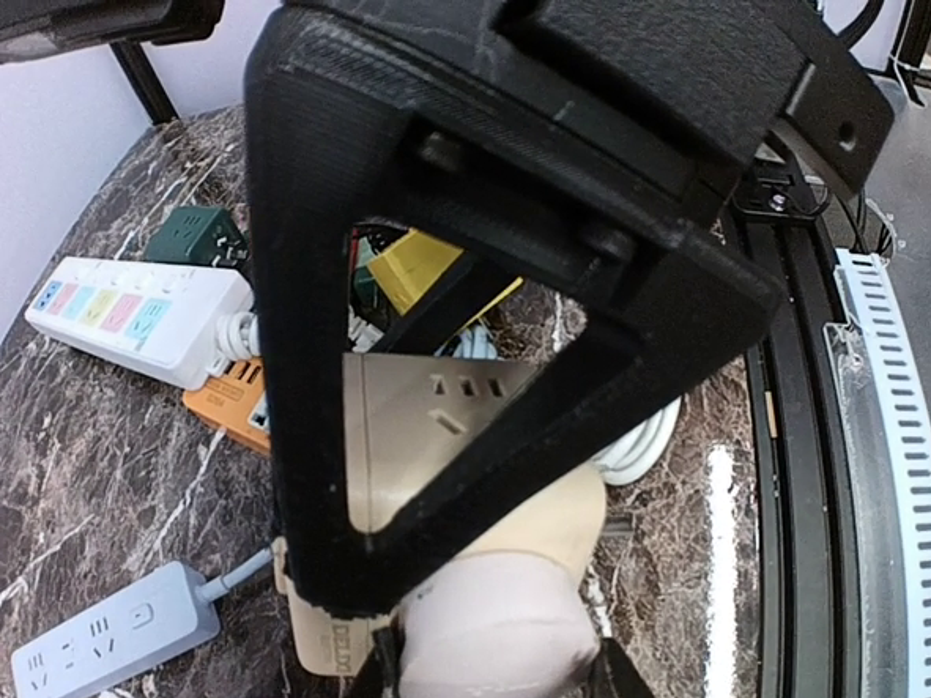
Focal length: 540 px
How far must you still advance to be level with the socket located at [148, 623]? 97 millimeters
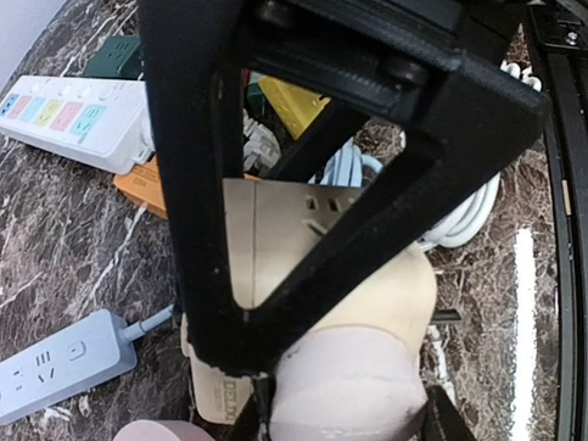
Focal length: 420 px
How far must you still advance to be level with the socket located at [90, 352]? 109 millimeters
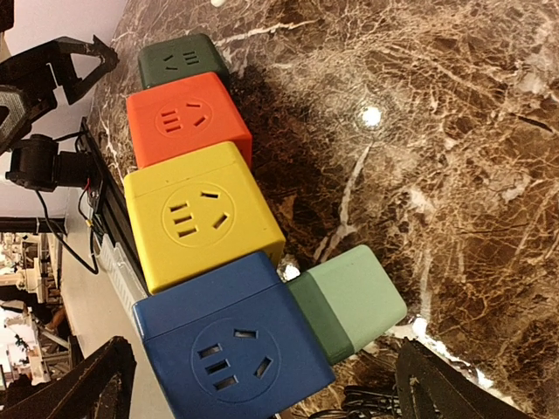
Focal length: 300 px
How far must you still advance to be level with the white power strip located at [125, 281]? 213 millimeters
